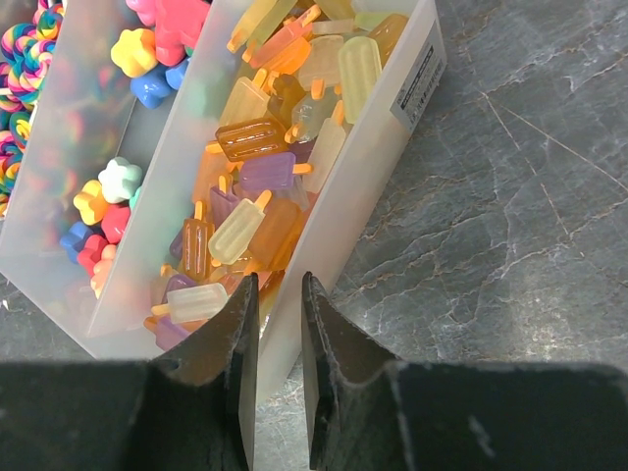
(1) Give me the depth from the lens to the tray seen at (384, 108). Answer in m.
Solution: About 0.141 m from the camera.
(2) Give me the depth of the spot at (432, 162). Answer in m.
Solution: About 0.173 m from the camera.
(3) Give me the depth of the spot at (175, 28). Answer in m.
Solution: About 0.178 m from the camera.
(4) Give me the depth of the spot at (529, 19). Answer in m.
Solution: About 0.160 m from the camera.
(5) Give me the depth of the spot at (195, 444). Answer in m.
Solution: About 0.050 m from the camera.
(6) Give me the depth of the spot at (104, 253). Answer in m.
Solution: About 0.212 m from the camera.
